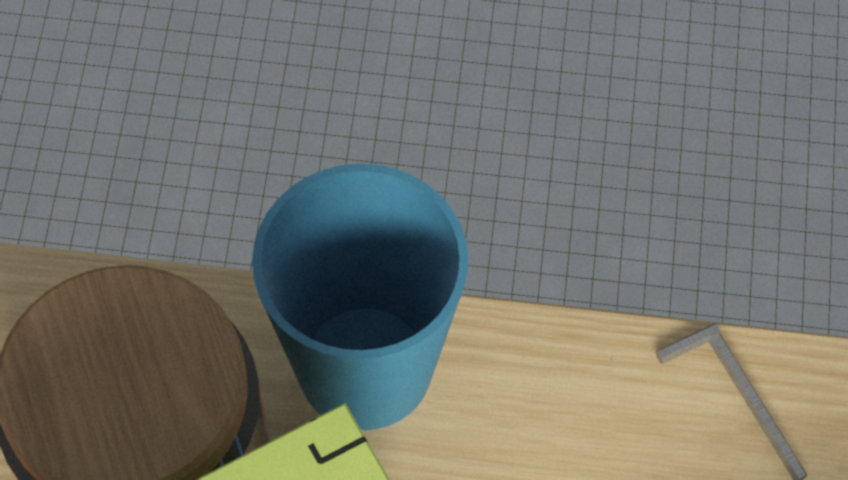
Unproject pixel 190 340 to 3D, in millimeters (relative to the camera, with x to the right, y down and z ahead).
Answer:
(-72, 31, 614)

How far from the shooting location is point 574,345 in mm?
760

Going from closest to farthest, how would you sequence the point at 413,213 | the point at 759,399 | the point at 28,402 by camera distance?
the point at 28,402 < the point at 413,213 < the point at 759,399

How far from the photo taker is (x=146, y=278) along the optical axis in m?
0.62

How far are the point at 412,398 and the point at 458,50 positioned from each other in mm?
1084

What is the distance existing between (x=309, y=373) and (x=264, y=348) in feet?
0.23

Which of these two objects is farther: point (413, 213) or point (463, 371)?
point (463, 371)

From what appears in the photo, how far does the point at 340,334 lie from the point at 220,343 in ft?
0.48

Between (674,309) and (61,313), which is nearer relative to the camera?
(61,313)

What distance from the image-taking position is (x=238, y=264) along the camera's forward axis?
1.69 m

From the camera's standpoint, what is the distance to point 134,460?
59.7 cm

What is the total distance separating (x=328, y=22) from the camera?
179.7cm

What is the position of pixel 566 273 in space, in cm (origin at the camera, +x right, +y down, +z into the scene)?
(12.1, 2.8, 169.0)

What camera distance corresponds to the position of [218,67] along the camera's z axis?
177.5cm

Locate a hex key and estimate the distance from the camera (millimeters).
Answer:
[743,388], 748 millimeters

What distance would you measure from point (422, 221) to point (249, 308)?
102 millimetres

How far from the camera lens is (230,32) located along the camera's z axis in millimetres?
1791

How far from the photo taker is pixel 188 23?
5.890 feet
